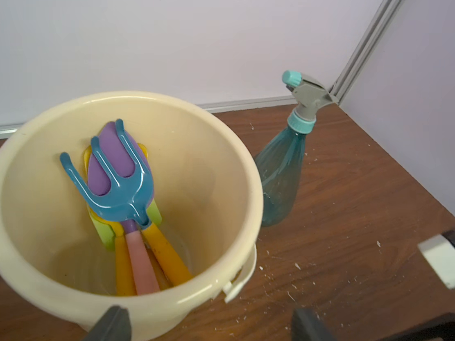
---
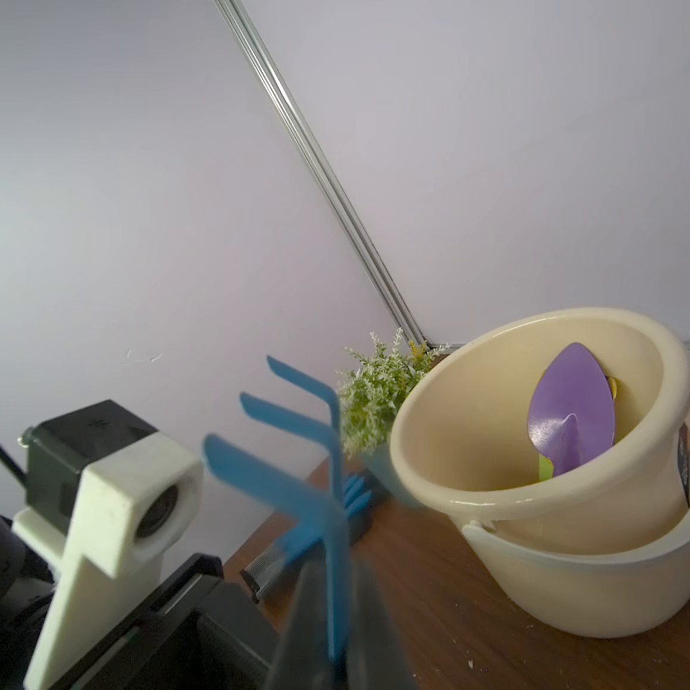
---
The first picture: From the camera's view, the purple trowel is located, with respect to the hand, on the left.
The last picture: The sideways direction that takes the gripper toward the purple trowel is right.
